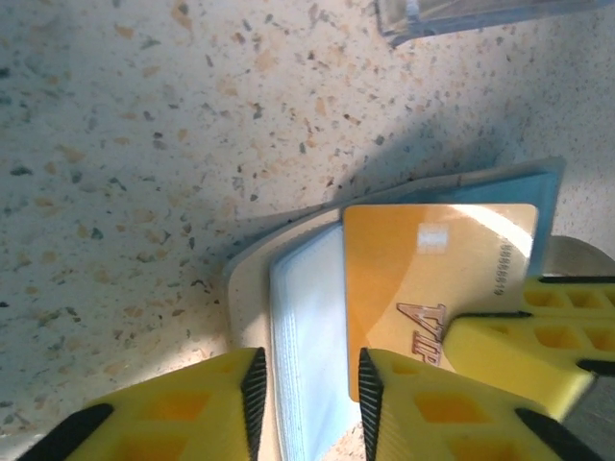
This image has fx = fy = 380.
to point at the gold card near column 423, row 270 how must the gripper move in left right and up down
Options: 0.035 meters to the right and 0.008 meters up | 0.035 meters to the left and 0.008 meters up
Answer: 0.035 meters to the right and 0.008 meters up
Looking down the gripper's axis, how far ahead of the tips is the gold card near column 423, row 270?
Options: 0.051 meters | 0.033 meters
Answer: 0.033 meters
